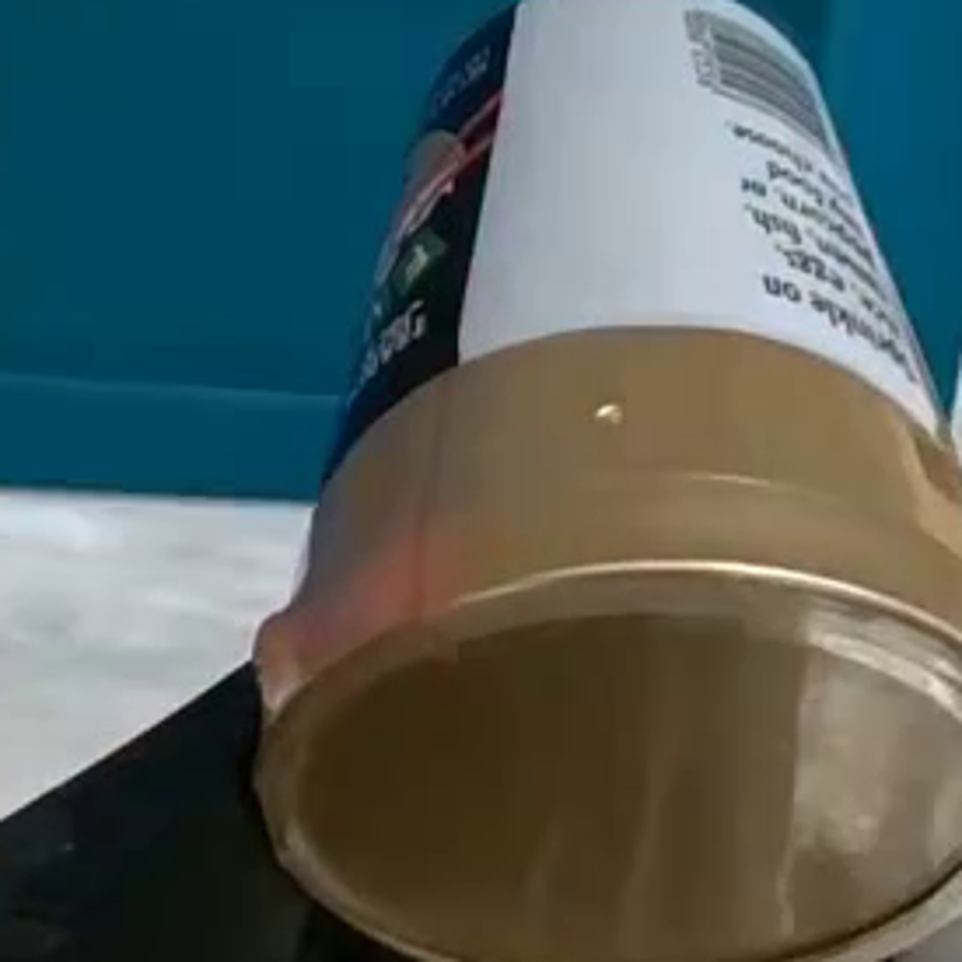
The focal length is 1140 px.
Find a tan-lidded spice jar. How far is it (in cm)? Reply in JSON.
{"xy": [620, 390], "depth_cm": 8.9}
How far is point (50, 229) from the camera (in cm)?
24.4
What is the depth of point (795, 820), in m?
0.097
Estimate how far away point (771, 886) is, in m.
0.103
